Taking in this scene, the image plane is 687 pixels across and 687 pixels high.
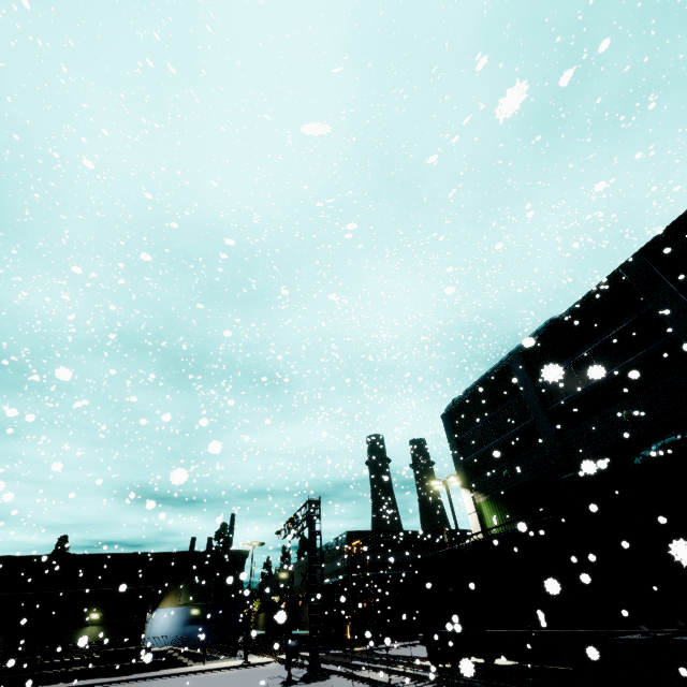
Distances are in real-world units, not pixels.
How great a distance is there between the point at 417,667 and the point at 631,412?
58.5ft

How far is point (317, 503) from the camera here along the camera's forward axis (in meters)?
23.7

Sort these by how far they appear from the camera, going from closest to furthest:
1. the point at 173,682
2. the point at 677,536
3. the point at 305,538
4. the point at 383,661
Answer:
the point at 677,536
the point at 383,661
the point at 173,682
the point at 305,538

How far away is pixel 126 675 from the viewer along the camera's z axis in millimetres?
28812

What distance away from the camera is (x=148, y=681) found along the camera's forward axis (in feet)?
88.2

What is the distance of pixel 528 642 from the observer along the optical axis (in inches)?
507

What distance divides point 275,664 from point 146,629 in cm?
1957

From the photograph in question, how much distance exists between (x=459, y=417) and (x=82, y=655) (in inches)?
1572

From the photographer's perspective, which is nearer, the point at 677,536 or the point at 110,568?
the point at 677,536

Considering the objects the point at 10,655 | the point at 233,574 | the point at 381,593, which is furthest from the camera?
the point at 233,574

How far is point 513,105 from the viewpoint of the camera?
5.25 feet

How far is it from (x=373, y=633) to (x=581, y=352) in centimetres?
3461

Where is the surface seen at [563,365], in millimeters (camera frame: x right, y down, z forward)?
(12142, 1217, 19000)

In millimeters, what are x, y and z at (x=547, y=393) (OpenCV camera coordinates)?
(11748, 2868, 19734)

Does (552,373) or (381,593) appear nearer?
(552,373)

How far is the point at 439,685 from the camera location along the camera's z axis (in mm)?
14578

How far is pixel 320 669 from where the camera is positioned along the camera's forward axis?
18.6 m

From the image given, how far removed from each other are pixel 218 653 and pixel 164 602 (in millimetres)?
8579

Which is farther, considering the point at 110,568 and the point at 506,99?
the point at 110,568

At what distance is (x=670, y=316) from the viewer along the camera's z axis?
14.5 m

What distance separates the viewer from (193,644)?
39.9 metres

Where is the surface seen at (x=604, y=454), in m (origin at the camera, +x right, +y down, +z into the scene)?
(12.35, 5.25, 16.23)

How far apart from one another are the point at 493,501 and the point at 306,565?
45.9 m
